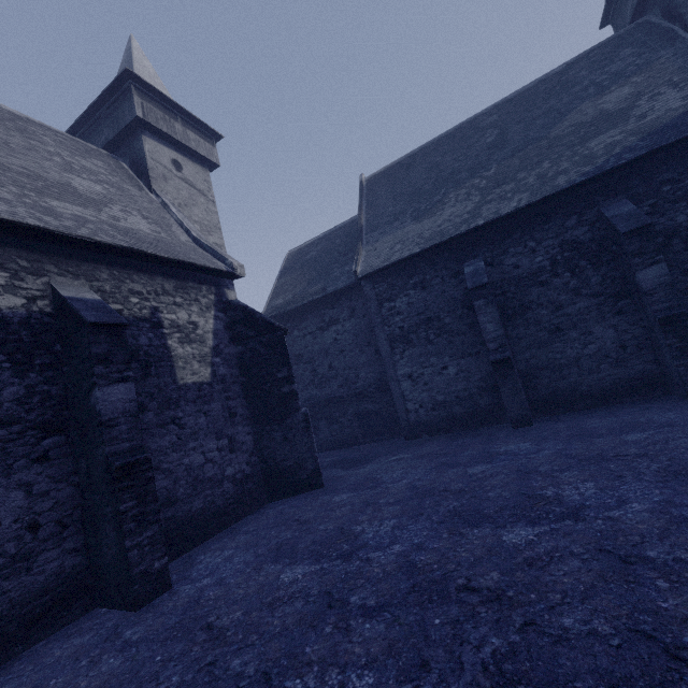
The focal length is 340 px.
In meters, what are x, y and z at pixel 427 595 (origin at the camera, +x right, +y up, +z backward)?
(0.96, -2.88, -3.95)

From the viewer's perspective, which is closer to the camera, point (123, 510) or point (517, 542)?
point (517, 542)

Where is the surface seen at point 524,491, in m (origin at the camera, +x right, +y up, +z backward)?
(3.17, -2.60, -6.05)

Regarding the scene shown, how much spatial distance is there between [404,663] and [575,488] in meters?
4.17

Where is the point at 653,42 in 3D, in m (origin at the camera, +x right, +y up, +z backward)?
(11.03, 10.77, -12.28)

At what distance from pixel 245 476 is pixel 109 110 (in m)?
14.5

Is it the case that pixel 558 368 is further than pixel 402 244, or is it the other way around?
pixel 402 244

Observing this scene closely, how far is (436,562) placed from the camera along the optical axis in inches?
179

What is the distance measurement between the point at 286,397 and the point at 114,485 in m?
5.09

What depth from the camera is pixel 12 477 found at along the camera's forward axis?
18.0 feet

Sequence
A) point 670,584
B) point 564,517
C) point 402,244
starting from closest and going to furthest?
1. point 670,584
2. point 564,517
3. point 402,244

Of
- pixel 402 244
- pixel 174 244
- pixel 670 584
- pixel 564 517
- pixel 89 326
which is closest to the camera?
pixel 670 584

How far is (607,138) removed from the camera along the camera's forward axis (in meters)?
11.3

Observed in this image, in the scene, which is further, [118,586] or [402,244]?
[402,244]

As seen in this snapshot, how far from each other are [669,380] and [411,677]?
37.1 ft

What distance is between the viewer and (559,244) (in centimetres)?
1131

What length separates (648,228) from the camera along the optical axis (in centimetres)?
941

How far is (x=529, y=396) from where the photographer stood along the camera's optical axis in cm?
1173

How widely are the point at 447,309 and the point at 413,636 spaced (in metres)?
11.0

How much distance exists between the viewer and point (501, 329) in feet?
36.8

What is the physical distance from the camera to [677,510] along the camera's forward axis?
4.31m

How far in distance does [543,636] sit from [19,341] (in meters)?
8.47

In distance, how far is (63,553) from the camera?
575cm
